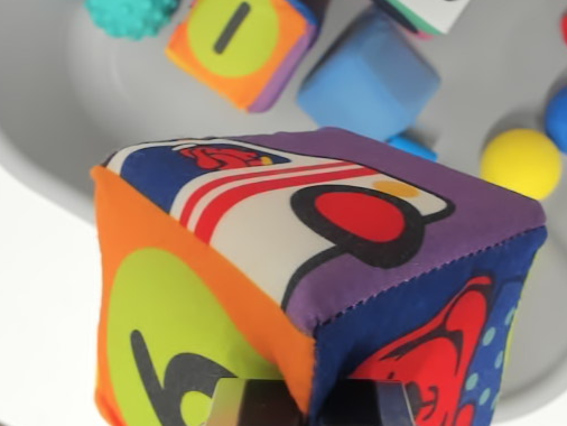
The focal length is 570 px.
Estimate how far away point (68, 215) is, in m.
0.522
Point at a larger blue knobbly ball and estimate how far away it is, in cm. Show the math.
Pixel: (130, 6)
Edge pixels: (86, 7), (176, 7)
Size in pixels = 176 - 86 = 90 px
Real size ≈ 6.4 cm
Depth = focal length * real size / size in pixels = 570 * 6.4 / 90 = 40.5 cm
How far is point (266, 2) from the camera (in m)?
0.387
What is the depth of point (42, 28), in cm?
43.1
